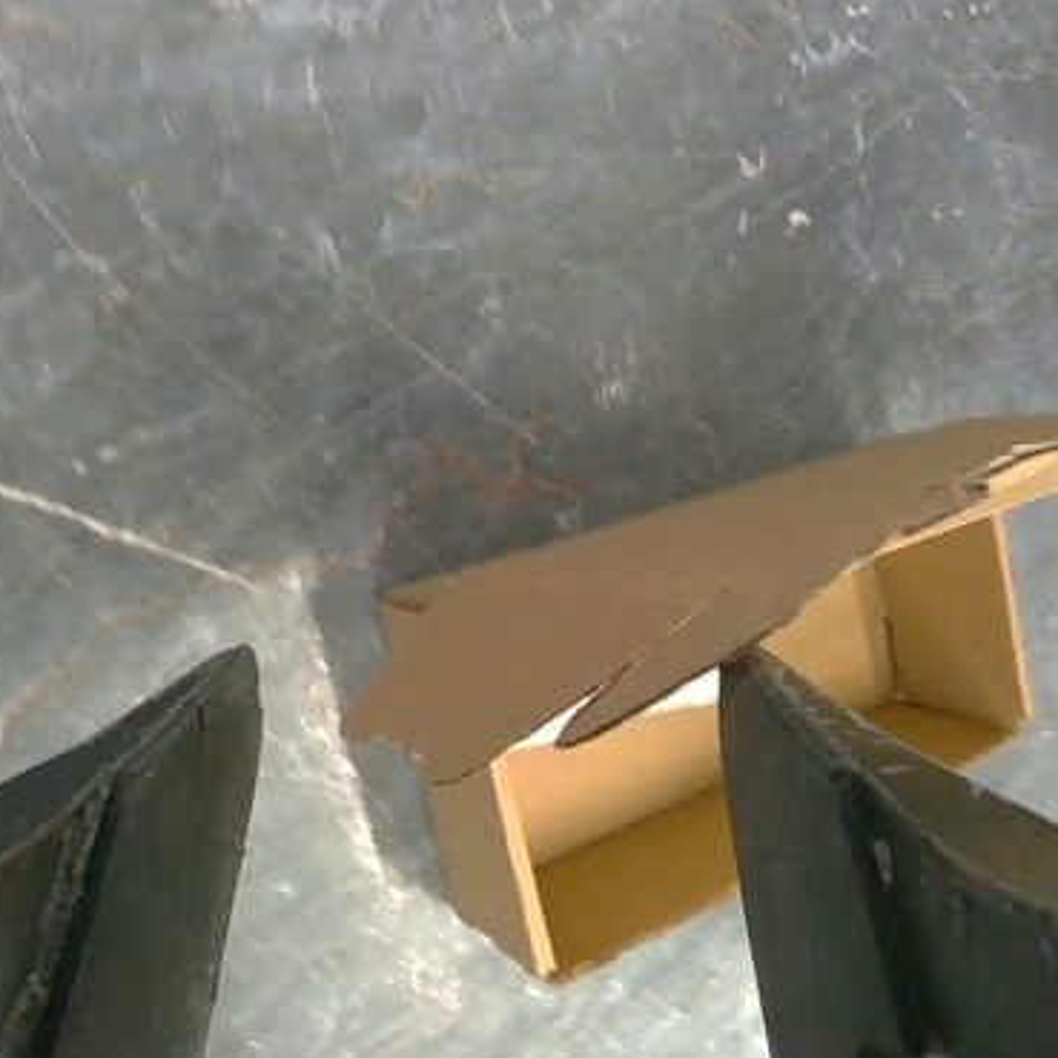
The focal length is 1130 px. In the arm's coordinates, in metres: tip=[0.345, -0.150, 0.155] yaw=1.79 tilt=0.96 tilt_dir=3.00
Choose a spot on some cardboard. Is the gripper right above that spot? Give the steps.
Cardboard: pixel (881, 609)
Where the gripper would land: (223, 609)
Error right in the picture: about 0.218 m
Error up in the picture: about -0.009 m
Picture right, in the arm's axes = (cos(yaw), sin(yaw)) = (cos(1.79), sin(1.79)) = (-0.217, 0.976)
Picture up, in the arm's axes = (-sin(yaw), cos(yaw)) = (-0.976, -0.217)
Move = error right * picture right + error up * picture up = 0.218 * (-0.217, 0.976) + (-0.009) * (-0.976, -0.217) = (-0.039, 0.215) m
Target = tip + move = (0.345, -0.150) + (-0.039, 0.215) = (0.306, 0.065) m
Length of the move = sqrt((-0.039)^2 + 0.215^2) = 0.219 m
Lined up (within 0.02 m)? 0.219 >= 0.02, so no
